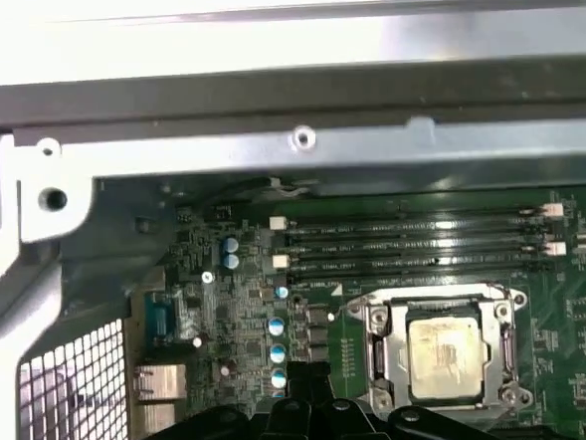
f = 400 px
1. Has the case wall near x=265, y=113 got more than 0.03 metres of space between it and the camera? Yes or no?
Yes
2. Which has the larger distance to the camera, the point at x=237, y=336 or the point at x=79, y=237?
Comparing how far the point at x=237, y=336 and the point at x=79, y=237 are from the camera, the farther is the point at x=237, y=336.
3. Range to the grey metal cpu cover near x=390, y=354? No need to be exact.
The grey metal cpu cover near x=390, y=354 sits 0.22 metres from the camera.
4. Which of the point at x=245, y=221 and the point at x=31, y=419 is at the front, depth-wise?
In this photo, of the point at x=245, y=221 and the point at x=31, y=419, the one closer to the camera is the point at x=31, y=419.
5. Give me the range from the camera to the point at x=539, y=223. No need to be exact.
In this image, the depth of the point at x=539, y=223 is roughly 0.22 metres.
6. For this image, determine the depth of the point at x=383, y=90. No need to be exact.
Along the camera's viewing axis, the point at x=383, y=90 is 0.08 metres out.
